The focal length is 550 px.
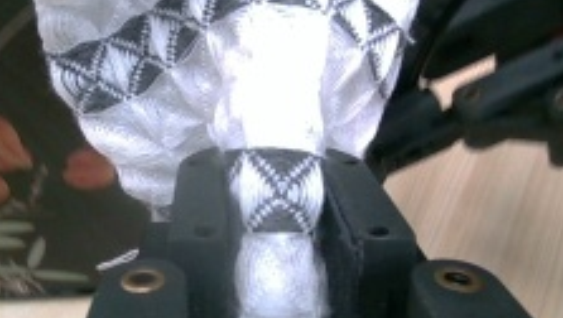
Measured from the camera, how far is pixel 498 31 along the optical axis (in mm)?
180

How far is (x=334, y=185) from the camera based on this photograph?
87 millimetres

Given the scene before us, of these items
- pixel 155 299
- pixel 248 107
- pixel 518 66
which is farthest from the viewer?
pixel 518 66

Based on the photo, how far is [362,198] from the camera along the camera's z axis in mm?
83

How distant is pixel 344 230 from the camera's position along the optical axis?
78 mm

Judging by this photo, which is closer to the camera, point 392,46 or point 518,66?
point 392,46

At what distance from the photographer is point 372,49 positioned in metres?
0.098

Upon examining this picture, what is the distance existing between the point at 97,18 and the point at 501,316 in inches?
2.89

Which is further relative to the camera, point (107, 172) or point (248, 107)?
point (107, 172)

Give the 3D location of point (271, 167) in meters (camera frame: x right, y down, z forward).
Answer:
(-0.002, 0.001, 0.082)

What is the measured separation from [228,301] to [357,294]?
1.7cm

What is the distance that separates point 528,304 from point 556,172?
0.082 m

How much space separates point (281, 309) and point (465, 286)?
0.024 m

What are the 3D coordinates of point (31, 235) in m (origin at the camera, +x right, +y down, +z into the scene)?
(-0.087, 0.027, 0.181)

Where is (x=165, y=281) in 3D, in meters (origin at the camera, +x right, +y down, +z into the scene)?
(-0.015, 0.015, 0.067)

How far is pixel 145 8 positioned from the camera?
0.301 ft

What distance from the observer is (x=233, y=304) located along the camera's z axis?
7.7cm

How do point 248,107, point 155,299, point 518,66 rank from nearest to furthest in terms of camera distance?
1. point 155,299
2. point 248,107
3. point 518,66

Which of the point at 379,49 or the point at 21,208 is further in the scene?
the point at 21,208

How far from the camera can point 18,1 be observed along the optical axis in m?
0.118

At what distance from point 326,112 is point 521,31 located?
0.111m

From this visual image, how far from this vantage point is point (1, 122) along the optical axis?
142mm

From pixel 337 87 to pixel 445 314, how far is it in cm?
4.5
